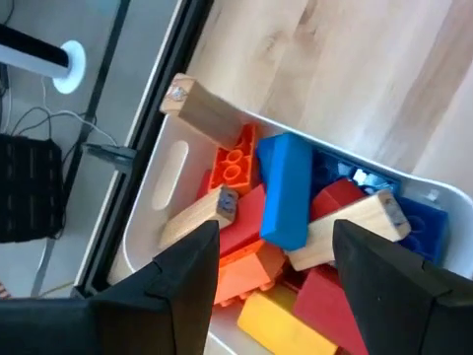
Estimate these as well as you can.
Prompt: Taking error as where the robot ended minus where it should be, in image x increasing rightward: if it should be at the long tan block at (375, 213) but ended at the yellow block at (268, 321), is the error negative or positive?
[A] negative [B] positive
Response: A

Prompt: To move the blue bar block at (286, 213) onto the spot of the long tan block at (375, 213) by the shortest path, which way does it go in the image, left or right?
[A] left [B] right
Response: B

